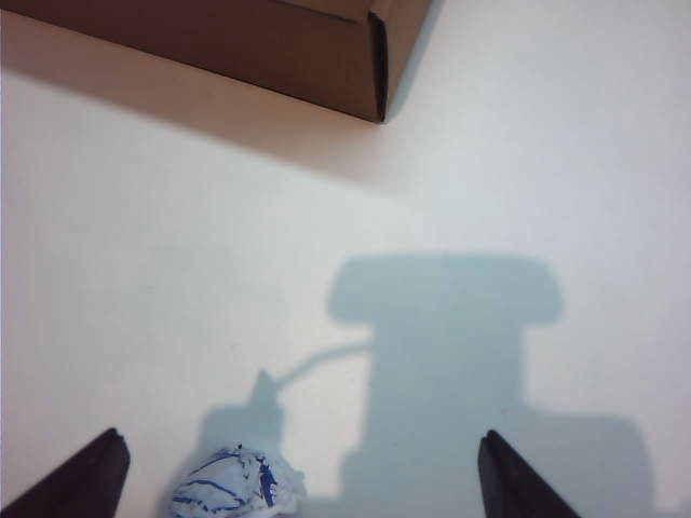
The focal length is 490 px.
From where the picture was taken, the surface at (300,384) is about 7 inches away.
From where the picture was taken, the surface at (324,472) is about 7 inches away.
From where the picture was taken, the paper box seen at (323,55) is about 7 inches away.
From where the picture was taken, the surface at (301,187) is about 8 inches away.
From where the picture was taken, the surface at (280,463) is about 7 inches away.
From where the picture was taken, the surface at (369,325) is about 7 inches away.
